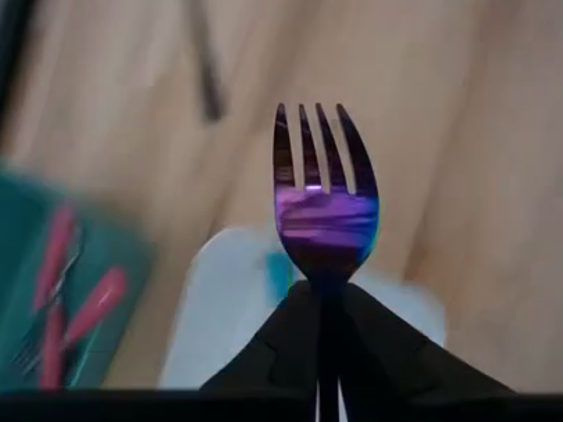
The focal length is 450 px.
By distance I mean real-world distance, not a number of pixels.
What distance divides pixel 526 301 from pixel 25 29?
1.559 ft

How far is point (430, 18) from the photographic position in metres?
0.309

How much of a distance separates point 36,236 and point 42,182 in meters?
0.049

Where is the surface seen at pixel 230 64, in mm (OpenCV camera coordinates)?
(-40, -114, 355)

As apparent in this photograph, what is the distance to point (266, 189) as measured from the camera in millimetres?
336

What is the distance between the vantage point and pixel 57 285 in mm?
381

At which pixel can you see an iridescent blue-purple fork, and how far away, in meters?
(324,204), 0.105 meters

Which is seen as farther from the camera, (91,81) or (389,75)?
(91,81)

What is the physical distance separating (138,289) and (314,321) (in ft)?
0.987

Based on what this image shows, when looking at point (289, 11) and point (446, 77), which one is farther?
point (289, 11)

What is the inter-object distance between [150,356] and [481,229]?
0.263 metres

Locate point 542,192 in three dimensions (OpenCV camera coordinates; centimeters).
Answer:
(16.3, -1.2, 27.7)

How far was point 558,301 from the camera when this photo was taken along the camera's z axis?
0.879 ft

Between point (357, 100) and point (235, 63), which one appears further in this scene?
point (235, 63)

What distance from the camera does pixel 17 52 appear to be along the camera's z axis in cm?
42.7

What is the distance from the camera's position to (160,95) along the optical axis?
1.224 feet

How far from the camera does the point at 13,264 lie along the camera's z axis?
39.3 cm

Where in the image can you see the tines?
(328, 152)

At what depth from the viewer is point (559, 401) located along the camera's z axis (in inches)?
1.35
